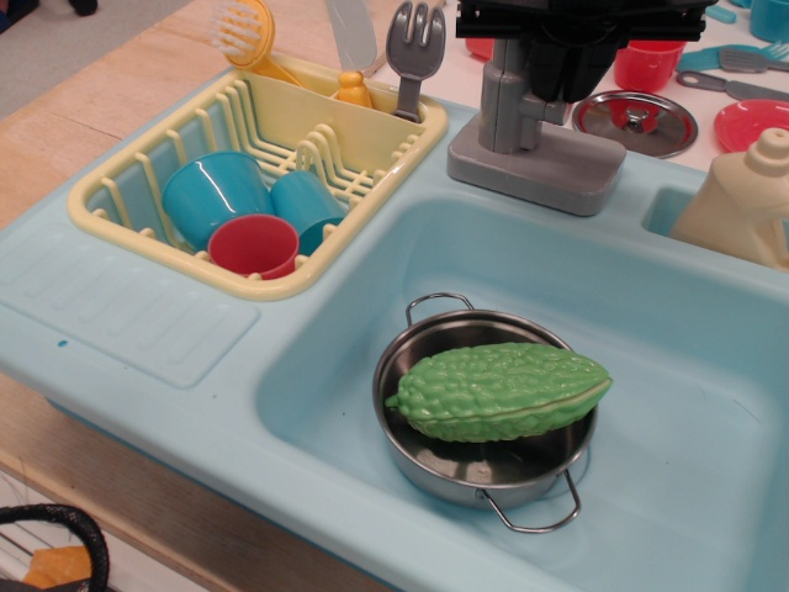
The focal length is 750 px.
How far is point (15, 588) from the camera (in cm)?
25.9
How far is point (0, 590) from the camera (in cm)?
25.9
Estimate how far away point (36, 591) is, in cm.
25.9
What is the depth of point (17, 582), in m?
0.261
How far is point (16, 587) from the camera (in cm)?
26.0
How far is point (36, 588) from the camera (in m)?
0.259
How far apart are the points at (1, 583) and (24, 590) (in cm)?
0.9
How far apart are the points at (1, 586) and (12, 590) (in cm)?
0.5
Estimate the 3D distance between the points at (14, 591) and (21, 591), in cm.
0.3
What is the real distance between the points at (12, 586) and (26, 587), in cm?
0.5
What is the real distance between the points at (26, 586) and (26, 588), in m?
0.001
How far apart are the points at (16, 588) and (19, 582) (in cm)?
0.2
